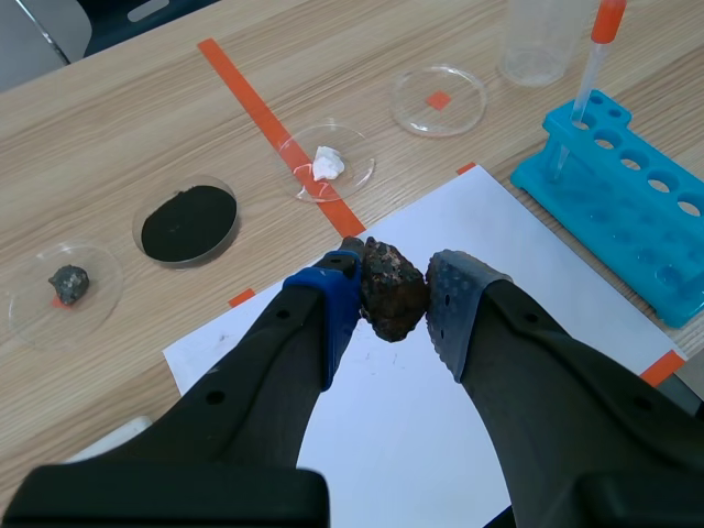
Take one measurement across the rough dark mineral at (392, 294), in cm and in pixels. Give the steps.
Actual size ≈ 3.5 cm
Edge pixels: (376, 239), (405, 336)
Apparent size = √((405 - 376)² + (336 - 239)²) = 101 px
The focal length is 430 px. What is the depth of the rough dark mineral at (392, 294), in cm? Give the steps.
Distance from the camera = focal length · actual size / apparent size = 430 · 3.5 / 101 = 14.9 cm
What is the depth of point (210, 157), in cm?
40.3
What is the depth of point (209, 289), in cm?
33.6
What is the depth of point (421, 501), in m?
0.256
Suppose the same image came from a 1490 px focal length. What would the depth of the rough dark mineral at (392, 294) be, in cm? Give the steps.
Distance from the camera = focal length · actual size / apparent size = 1490 · 3.5 / 101 = 51.6 cm
